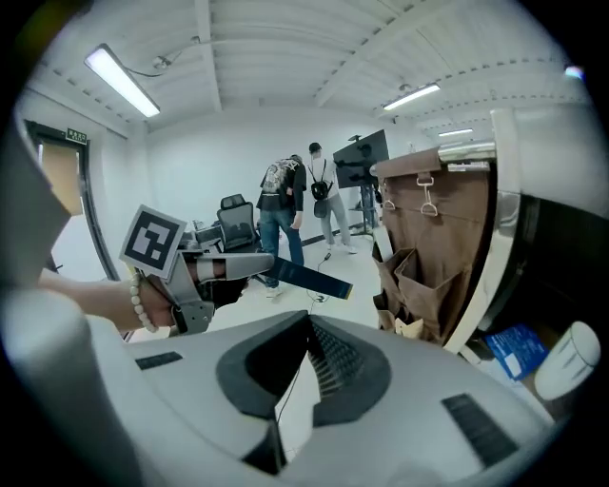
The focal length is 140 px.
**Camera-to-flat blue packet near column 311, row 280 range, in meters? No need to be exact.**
0.2

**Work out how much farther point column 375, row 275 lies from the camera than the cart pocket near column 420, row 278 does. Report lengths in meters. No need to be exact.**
1.3

